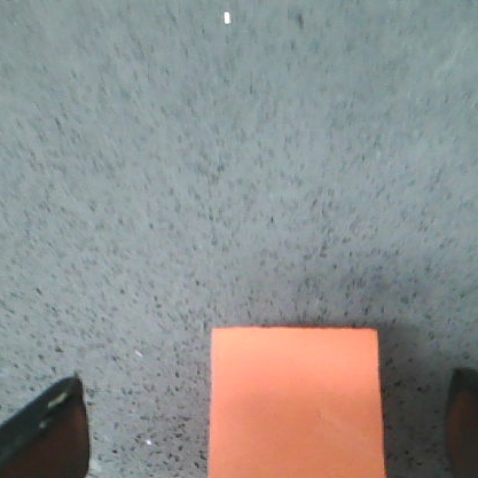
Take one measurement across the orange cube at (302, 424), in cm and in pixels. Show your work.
True size: about 5.8 cm
Edge pixels: (210, 424), (382, 424)
Apparent size = 382 - 210 = 172 px
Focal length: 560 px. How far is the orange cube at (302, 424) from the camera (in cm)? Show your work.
Distance from the camera = focal length * true size / apparent size = 560 * 5.8 / 172 = 18.9 cm
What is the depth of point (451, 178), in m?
0.298
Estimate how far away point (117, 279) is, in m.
0.270
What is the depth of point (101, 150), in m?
0.294
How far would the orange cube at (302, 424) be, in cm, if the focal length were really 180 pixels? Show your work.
Distance from the camera = focal length * true size / apparent size = 180 * 5.8 / 172 = 6.1 cm
